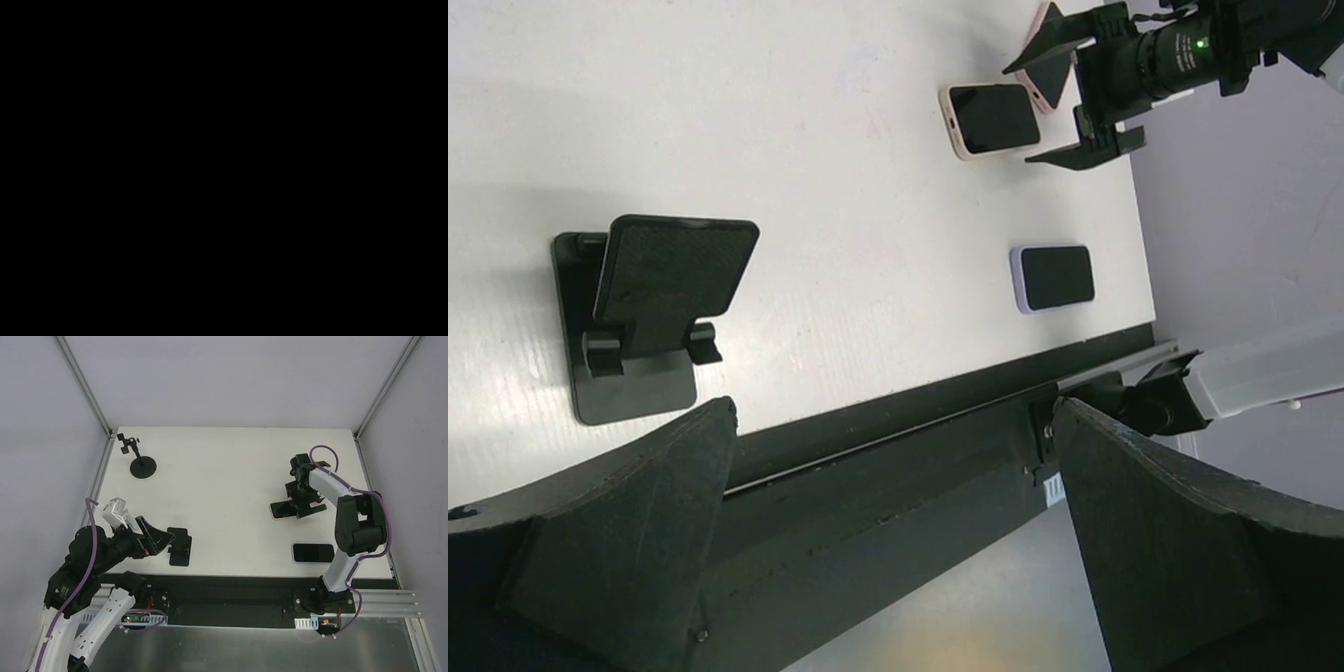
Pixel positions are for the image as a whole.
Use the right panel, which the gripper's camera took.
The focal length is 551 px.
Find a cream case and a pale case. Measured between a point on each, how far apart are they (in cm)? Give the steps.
Cream case: pixel (990, 118), depth ≈ 59.0 cm
Pale case: pixel (1053, 276), depth ≈ 63.8 cm
Gap across the image ≈ 18.3 cm
Depth gap = 63.8 - 59.0 = 4.8 cm
Straight-line distance = √(gap across the image² + depth gap²) = √(18.3² + 4.8²) = 18.9 cm
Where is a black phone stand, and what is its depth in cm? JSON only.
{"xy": [658, 301], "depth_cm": 27.0}
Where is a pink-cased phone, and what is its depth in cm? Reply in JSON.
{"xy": [1051, 78], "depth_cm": 67.5}
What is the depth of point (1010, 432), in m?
0.573
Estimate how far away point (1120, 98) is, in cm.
50.2
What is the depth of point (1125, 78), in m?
0.490
